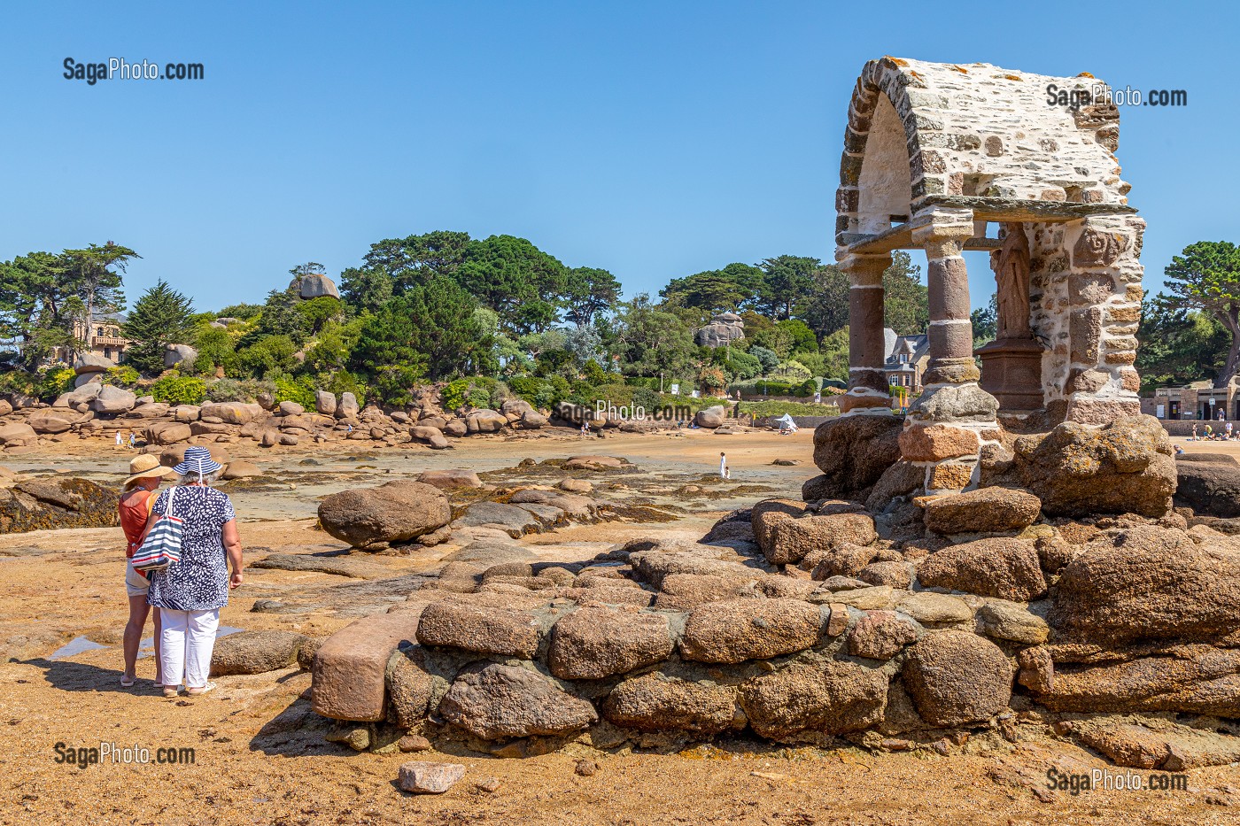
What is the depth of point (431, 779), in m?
4.262
